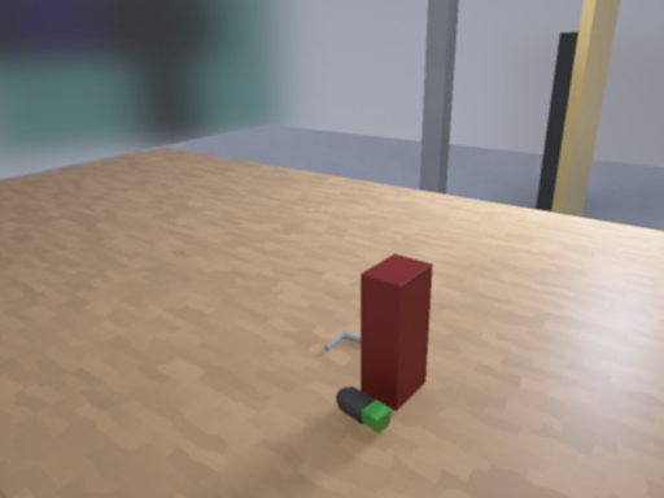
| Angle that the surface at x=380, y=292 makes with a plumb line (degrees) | 0 degrees |
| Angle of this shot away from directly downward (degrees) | 67 degrees |
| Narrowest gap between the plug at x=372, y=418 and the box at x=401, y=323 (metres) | 0.008 m |
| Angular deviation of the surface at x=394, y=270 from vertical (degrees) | 90 degrees |
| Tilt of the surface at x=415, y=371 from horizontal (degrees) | 90 degrees |
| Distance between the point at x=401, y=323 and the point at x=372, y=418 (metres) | 0.066 m |
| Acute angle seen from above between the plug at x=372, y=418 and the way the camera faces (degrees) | 43 degrees |
